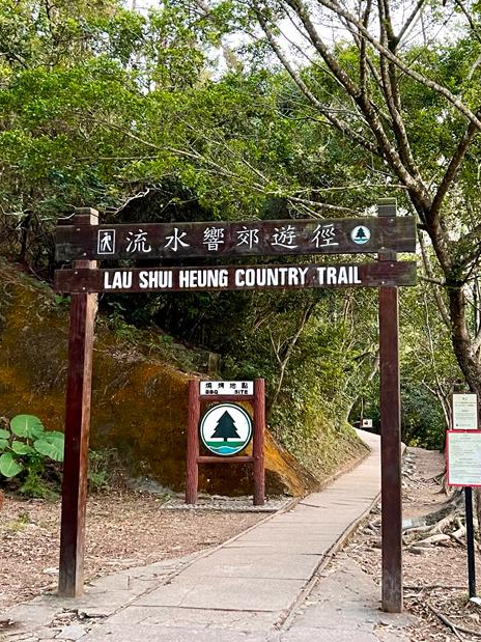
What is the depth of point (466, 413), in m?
6.730
